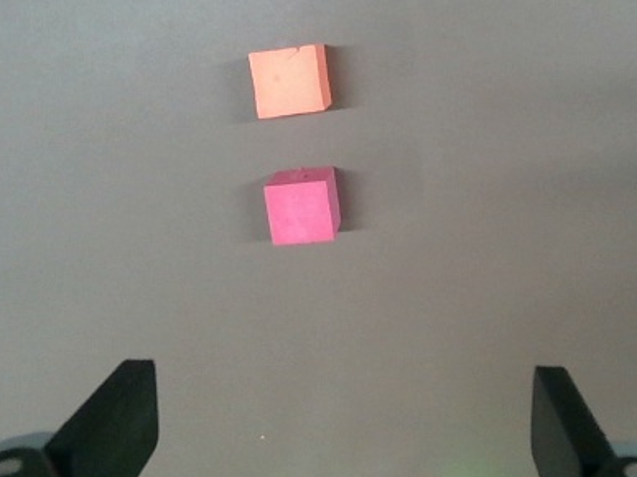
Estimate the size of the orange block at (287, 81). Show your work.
Actual span ~ 6.6 cm
Endpoints: (254, 86), (326, 76)
Span in the image = sqrt((326 - 254)**2 + (86 - 76)**2) = 73 px
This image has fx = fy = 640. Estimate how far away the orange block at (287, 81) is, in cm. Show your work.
Depth = focal length * actual span / span in the image = 640 * 6.6 / 73 = 57.9 cm
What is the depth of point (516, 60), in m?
0.621
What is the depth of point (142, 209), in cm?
66.7
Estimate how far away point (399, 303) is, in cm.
67.9
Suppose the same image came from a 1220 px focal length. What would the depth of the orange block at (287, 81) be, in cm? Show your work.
Depth = focal length * actual span / span in the image = 1220 * 6.6 / 73 = 110.3 cm
